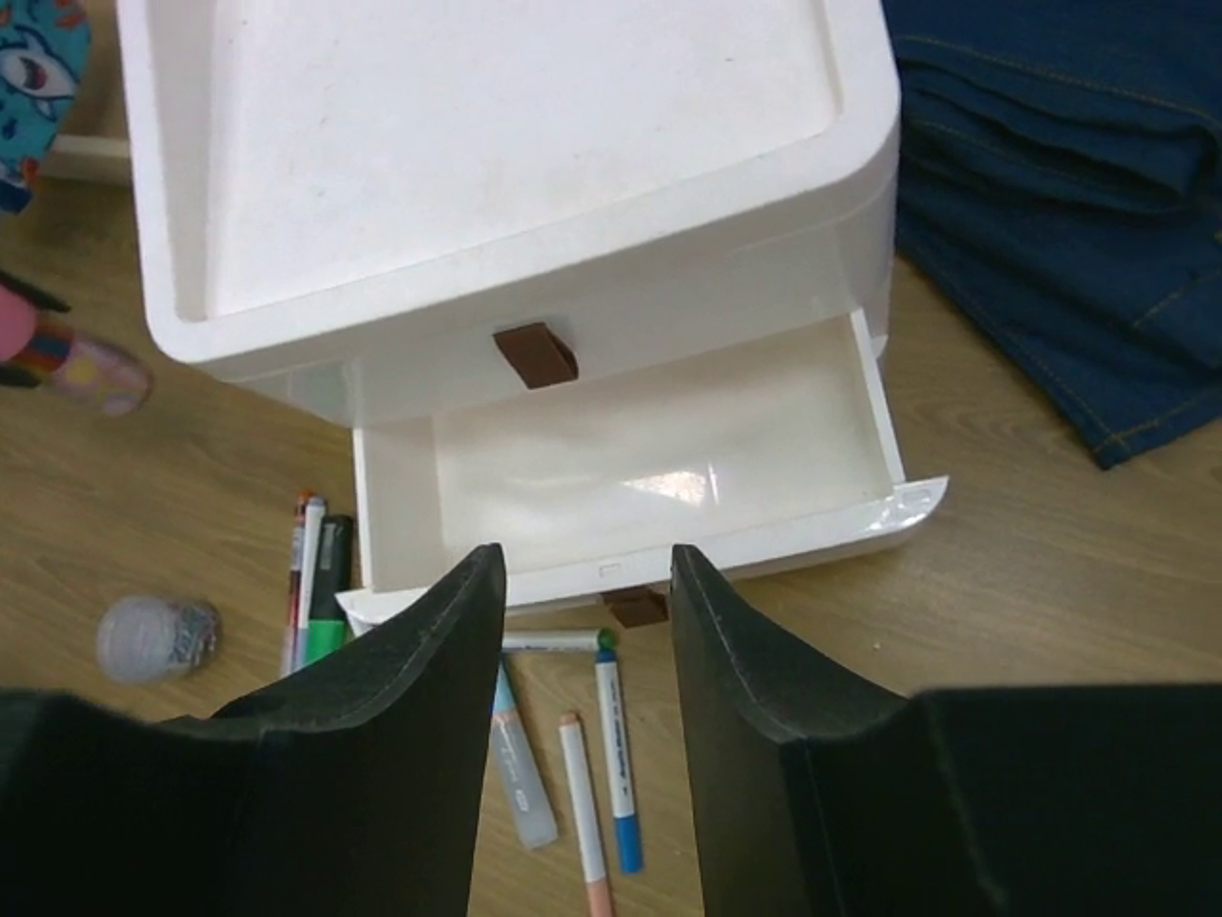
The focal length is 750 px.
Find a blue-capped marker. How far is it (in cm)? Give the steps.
Pixel: (604, 663)
Edges: (604, 650), (632, 871)
Size in pixels = √((632 − 604)² + (871 − 650)²) = 223 px
True size ≈ 12.4 cm
Distance = focal length × true size ÷ size in pixels = 750 × 12.4 ÷ 223 = 41.7 cm
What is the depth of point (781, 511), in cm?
35.7
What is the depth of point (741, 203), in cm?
22.0
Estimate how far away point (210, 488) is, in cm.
58.4
